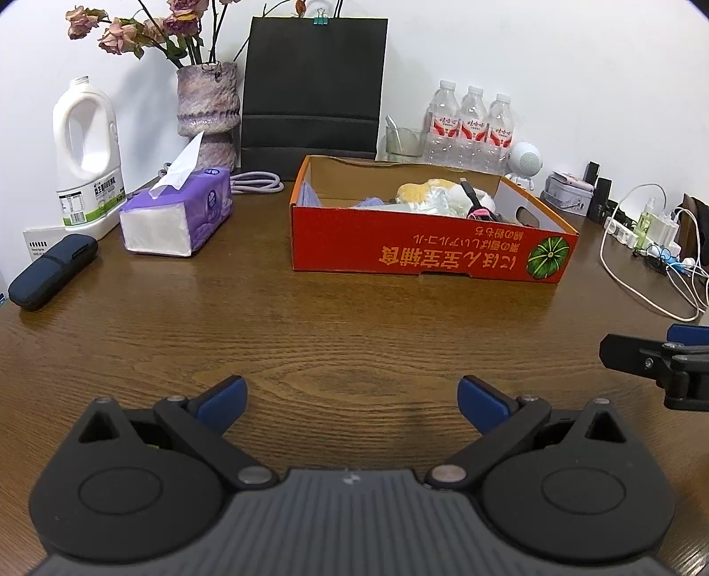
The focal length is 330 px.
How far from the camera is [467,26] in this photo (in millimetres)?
495

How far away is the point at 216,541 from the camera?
0.039 meters

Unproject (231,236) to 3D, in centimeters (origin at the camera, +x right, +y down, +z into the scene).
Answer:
(-15.2, -7.6, 39.2)

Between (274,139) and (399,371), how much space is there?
1.634 ft

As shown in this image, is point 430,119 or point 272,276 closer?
point 272,276

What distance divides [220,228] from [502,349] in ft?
1.198

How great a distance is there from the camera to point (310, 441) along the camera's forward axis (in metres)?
0.187

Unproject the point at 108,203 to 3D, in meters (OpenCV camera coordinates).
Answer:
(-0.356, -0.137, 0.372)

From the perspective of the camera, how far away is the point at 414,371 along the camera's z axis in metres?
0.239

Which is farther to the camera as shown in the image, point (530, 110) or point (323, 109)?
point (530, 110)

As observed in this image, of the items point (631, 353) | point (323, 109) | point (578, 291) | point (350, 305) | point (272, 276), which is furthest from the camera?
point (323, 109)

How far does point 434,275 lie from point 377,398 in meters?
0.175

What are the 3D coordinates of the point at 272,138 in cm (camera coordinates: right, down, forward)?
(-14.9, -29.2, 55.0)

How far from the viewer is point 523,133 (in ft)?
2.071

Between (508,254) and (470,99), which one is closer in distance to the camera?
(508,254)

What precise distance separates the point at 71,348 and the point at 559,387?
0.426 meters

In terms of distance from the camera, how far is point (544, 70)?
0.531m

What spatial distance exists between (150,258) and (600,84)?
1002mm

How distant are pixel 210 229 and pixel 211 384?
233mm

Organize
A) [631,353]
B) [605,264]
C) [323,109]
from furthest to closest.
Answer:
[323,109], [605,264], [631,353]

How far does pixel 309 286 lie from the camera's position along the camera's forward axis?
31.6cm

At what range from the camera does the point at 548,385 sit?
0.231 m

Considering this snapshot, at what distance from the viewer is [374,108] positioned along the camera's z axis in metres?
0.524
